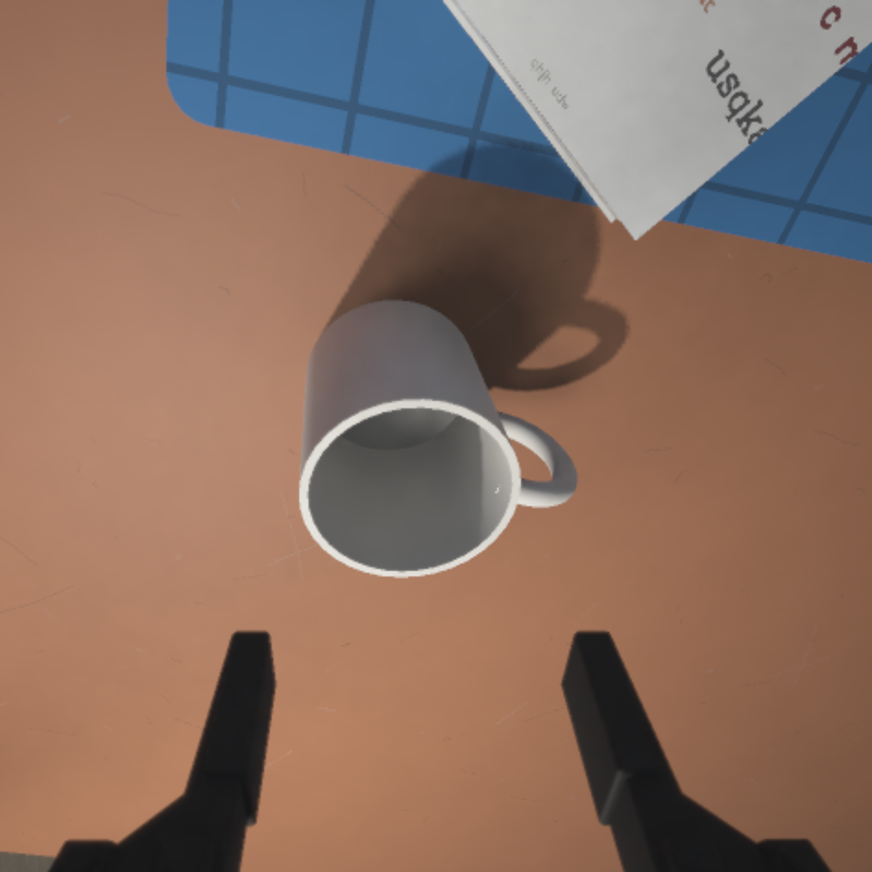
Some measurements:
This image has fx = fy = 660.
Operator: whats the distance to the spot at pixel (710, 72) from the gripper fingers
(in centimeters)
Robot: The fingertips are 21.3 cm from the spot at pixel (710, 72).
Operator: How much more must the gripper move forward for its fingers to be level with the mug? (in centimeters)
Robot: 16.6 cm from the fingertips.
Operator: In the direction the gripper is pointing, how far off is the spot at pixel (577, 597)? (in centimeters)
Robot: About 18.6 cm, forward only.
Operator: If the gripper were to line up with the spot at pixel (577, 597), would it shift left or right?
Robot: Right.
